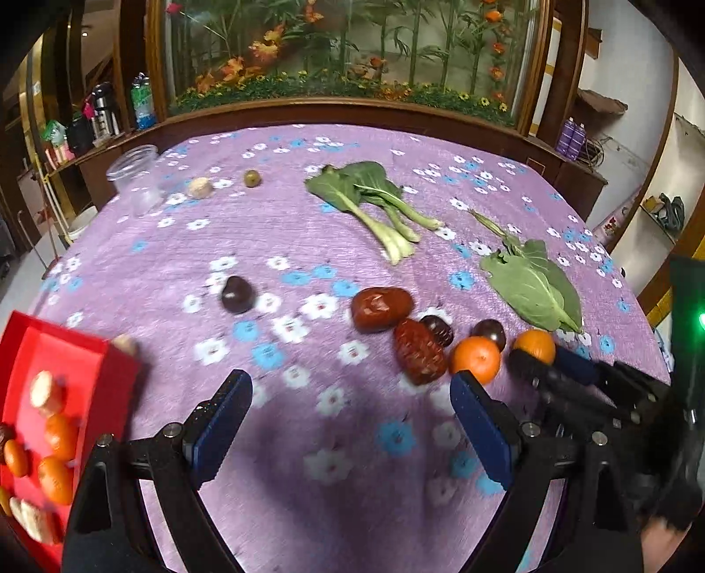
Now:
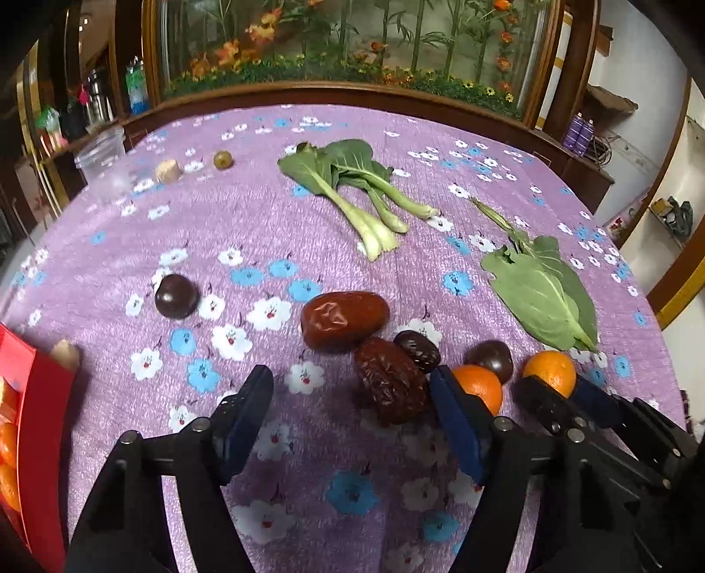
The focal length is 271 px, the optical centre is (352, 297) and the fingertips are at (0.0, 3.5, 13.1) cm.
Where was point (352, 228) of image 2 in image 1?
[376, 239]
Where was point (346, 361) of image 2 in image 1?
[384, 339]
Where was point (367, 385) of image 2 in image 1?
[401, 355]
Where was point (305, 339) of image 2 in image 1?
[353, 323]
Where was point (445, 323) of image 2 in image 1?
[454, 310]
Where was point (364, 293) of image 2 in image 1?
[396, 288]
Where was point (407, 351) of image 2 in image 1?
[430, 331]
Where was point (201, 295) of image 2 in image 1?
[257, 294]
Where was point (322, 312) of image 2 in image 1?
[370, 301]
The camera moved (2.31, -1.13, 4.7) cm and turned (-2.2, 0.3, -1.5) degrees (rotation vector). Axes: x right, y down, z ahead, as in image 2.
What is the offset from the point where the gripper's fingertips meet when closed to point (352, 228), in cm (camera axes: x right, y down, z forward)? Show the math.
Same point in image 1: (376, 239)
Lens distortion: small
With the camera's turn undone = (376, 239) rotated by (2.2, -0.3, 1.5) degrees = (376, 229)
Parallax in x = 376 - 352 = 24 px
Pixels from centre = 376 - 352 = 24 px
Depth = (focal length * move right - pixels from centre * move ahead) / parallax = (271 * 2.31 - 24 * 4.7) / 24 = (626.01 - 112.8) / 24 = 513.21 / 24 = 21.4 cm
Right of the camera = (x - centre x) * depth / focal length = (352 - 352) * 21.4 / 271 = 0.0 cm
Down from the camera = (y - centre y) * depth / focal length = (228 - 297) * 21.4 / 271 = -5.4 cm
Offset = (right, down, depth) - fingertips = (0.0, -5.4, 21.4) - (0.0, 3.5, 13.1) = (0.0, -8.9, 8.3) cm
Between the fingers? no
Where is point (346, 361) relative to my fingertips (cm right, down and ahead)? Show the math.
Same point in image 1: (384, 339)
Lens distortion: small
With the camera's turn undone = (384, 339) rotated by (2.2, -0.3, 1.5) degrees = (381, 329)
Parallax in x = 381 - 346 = 35 px
Pixels from centre = 381 - 352 = 29 px
Depth = (focal length * move right - pixels from centre * move ahead) / parallax = (271 * 2.31 - 29 * 4.7) / 35 = (626.01 - 136.3) / 35 = 489.71 / 35 = 14.0 cm
Right of the camera = (x - centre x) * depth / focal length = (346 - 352) * 14.0 / 271 = -0.3 cm
Down from the camera = (y - centre y) * depth / focal length = (361 - 297) * 14.0 / 271 = 3.3 cm
Offset = (right, down, depth) - fingertips = (-0.3, 3.3, 14.0) - (0.0, 3.5, 13.1) = (-0.3, -0.2, 0.9) cm
Between the fingers? maybe
